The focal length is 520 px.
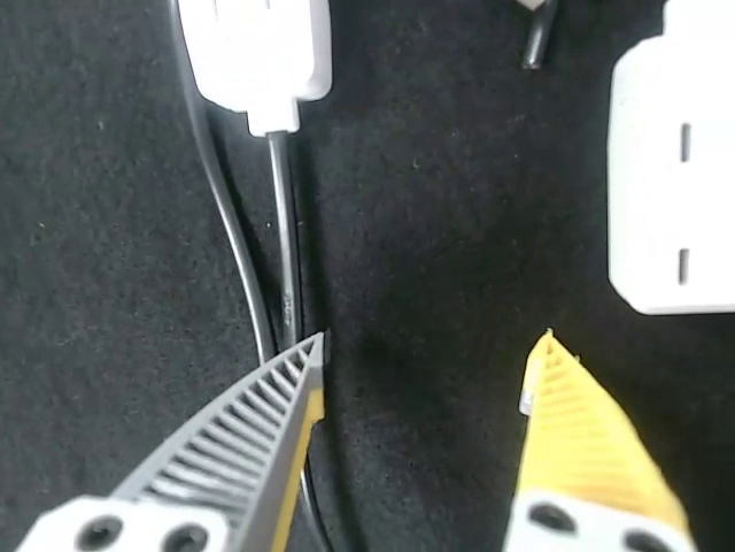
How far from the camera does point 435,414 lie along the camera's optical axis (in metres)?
0.126

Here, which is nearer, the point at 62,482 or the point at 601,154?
the point at 601,154

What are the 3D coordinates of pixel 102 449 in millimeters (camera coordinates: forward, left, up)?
(150, 76, -49)

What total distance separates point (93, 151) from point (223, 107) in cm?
4.0

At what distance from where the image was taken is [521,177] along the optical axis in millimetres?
116

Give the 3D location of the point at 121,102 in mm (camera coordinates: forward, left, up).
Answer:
(137, 65, 46)

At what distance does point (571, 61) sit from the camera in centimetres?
11.1

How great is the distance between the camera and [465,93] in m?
0.117

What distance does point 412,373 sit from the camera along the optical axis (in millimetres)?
126

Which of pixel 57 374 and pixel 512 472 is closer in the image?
pixel 512 472

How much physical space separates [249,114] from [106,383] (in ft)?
0.285

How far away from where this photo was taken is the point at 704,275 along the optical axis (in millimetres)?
96

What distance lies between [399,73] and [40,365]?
130 millimetres

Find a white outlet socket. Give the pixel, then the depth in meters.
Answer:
(673, 174), 0.096 meters

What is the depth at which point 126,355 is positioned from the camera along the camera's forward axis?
14.5cm

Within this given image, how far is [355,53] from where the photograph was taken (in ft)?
0.399

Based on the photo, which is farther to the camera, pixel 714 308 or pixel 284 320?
pixel 284 320

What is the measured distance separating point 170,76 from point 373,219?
0.211 ft
